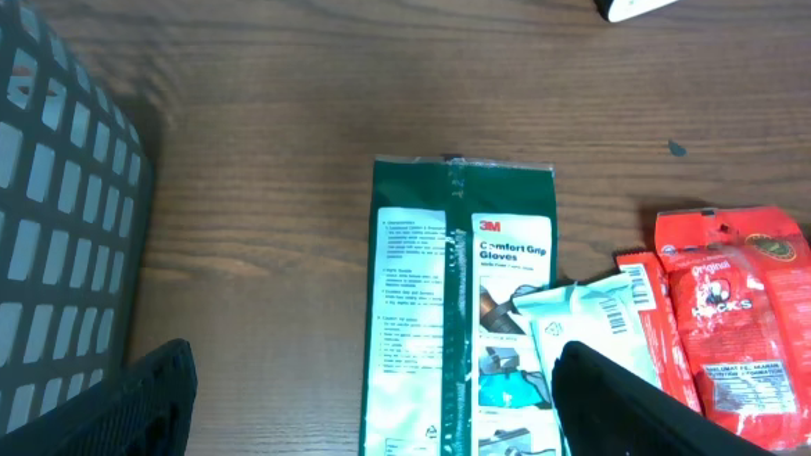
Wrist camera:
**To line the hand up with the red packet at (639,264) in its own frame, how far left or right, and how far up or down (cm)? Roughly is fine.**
Right 19 centimetres and down 11 centimetres.

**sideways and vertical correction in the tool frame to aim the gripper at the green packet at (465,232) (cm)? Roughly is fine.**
Right 7 centimetres and down 9 centimetres.

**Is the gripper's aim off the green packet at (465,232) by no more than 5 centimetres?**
No.

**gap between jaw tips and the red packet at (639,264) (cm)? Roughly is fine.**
~30 centimetres.

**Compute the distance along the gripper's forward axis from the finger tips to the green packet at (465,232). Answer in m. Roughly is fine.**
~0.22 metres.

